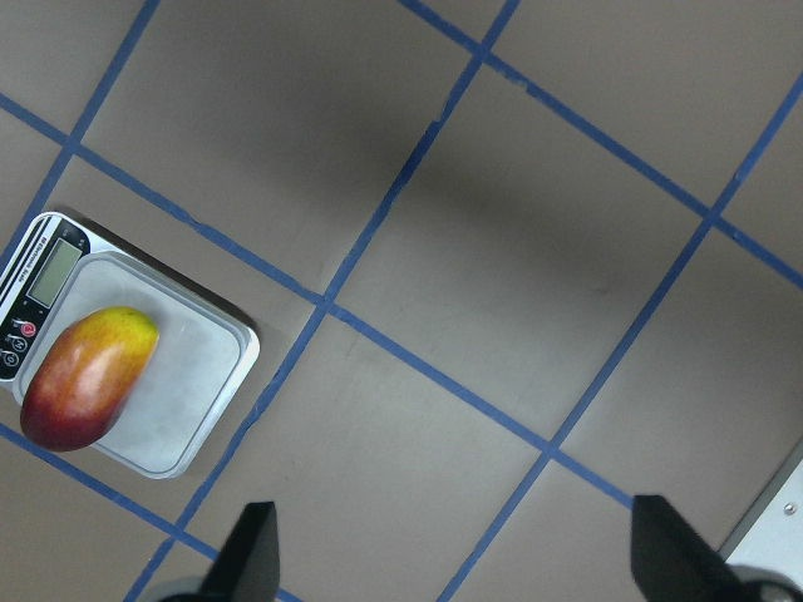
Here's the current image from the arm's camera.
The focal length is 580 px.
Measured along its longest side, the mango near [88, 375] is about 11.2 centimetres.
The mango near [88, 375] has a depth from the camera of 39.8 centimetres.
